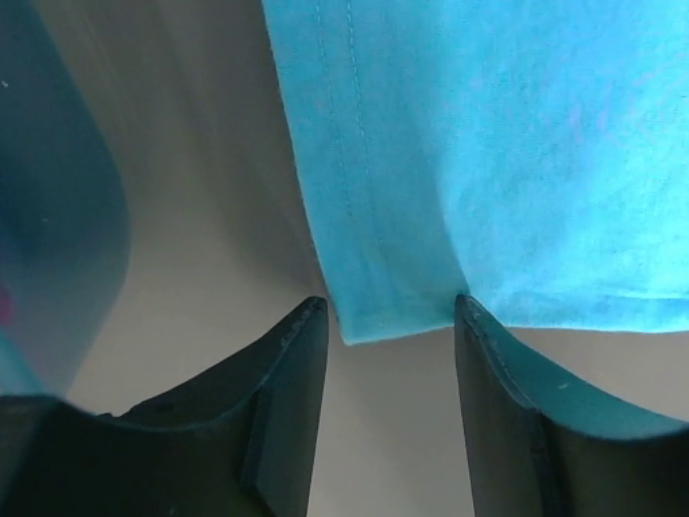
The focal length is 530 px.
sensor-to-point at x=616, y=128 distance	4.2 in.
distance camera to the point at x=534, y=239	5.0 in.
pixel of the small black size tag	No small black size tag visible.
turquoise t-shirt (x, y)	x=554, y=119
